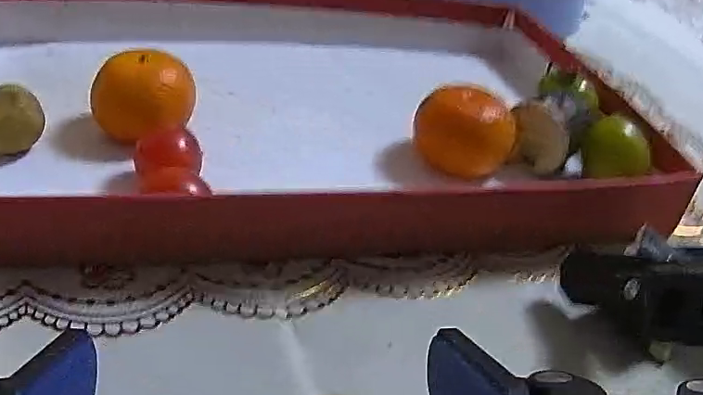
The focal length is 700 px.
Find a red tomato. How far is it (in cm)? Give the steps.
Location: (174, 146)
Edges: (134, 151), (201, 149)
Span in pixels = sqrt((201 - 134)**2 + (151 - 149)**2) = 67 px
True span ~ 2.4 cm
Distance = focal length * true span / span in pixels = 700 * 2.4 / 67 = 25.1 cm
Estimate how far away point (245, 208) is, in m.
0.211
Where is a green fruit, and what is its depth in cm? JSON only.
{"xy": [612, 149], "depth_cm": 27.6}
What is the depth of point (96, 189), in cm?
25.6
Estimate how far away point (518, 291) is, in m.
0.231
